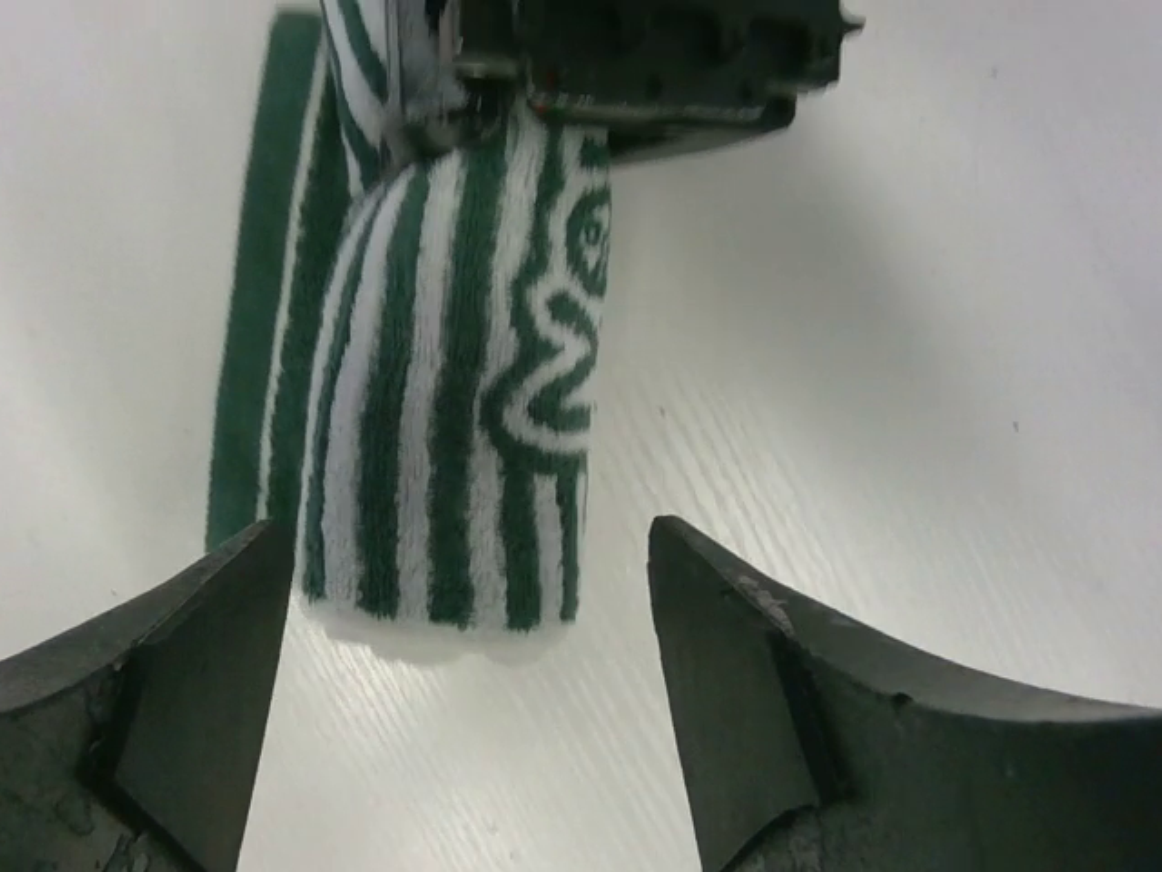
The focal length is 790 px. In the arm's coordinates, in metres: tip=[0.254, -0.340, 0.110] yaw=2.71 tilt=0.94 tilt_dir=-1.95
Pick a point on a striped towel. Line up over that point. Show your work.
Striped towel: at (451, 436)
Spot straight below the gripper: (487, 520)
Error right in the picture ~ -0.009 m
Error up in the picture ~ 0.022 m
Picture right, in the arm's axes = (cos(yaw), sin(yaw)) = (cos(2.71), sin(2.71)) = (-0.908, 0.418)
Picture up, in the arm's axes = (-sin(yaw), cos(yaw)) = (-0.418, -0.908)
Move = error right * picture right + error up * picture up = -0.009 * (-0.908, 0.418) + 0.022 * (-0.418, -0.908) = (-0.001, -0.024) m
New position = tip + move = (0.254, -0.340) + (-0.001, -0.024) = (0.253, -0.364) m
Distance to move = sqrt((-0.001)**2 + (-0.024)**2) = 0.024 m
Lined up to begin with (within 0.02 m)? 0.024 >= 0.02, so no
